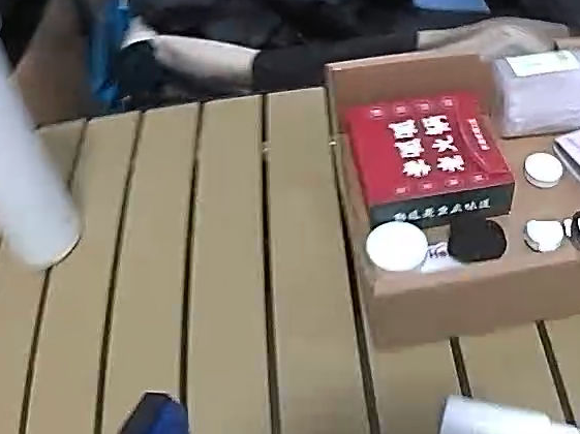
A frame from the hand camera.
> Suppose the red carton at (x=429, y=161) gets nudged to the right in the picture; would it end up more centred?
no
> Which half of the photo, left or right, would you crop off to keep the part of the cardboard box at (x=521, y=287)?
left
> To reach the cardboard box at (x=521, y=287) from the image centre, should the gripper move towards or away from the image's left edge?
away from
